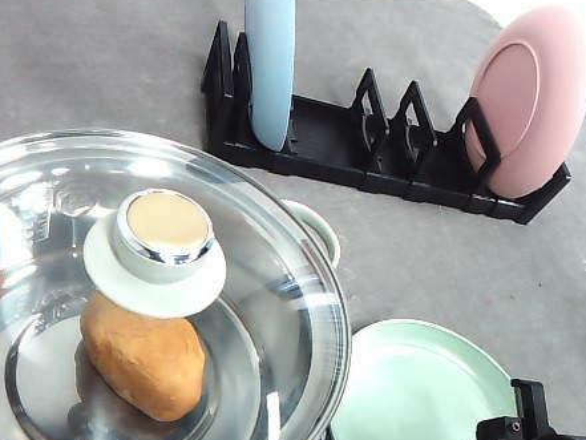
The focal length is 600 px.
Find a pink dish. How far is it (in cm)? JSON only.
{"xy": [533, 79], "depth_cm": 60.8}
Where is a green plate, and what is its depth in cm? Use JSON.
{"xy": [420, 390], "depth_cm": 54.2}
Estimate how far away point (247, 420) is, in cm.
41.9
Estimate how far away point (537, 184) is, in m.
0.654
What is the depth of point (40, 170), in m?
0.363
